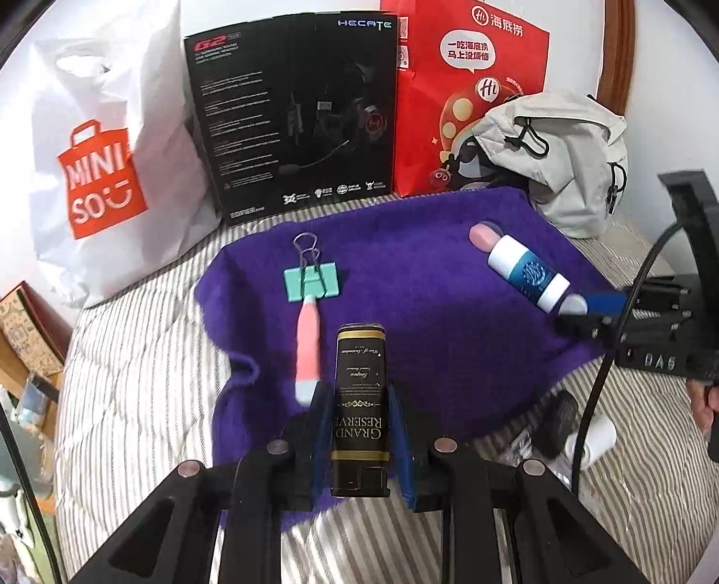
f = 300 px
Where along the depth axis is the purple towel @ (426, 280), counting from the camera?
Roughly 254 mm
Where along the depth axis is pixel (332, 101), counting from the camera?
Roughly 258 mm
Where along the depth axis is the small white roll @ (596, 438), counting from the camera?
Roughly 128 mm
